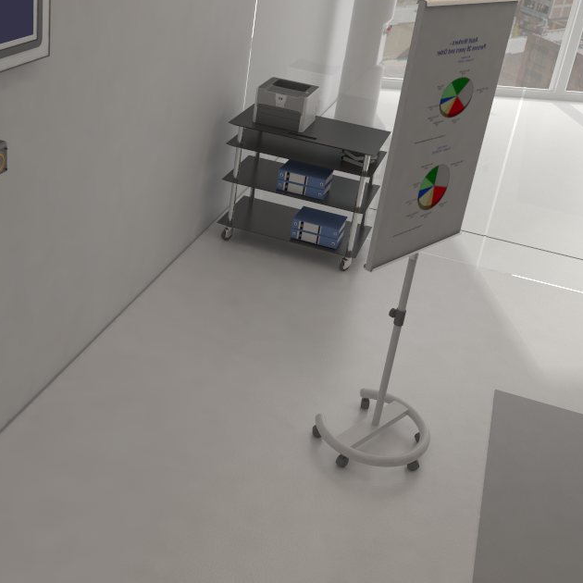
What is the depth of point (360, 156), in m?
5.382
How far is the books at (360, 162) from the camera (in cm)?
540.2
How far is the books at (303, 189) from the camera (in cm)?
551.6
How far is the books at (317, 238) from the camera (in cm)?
560.3
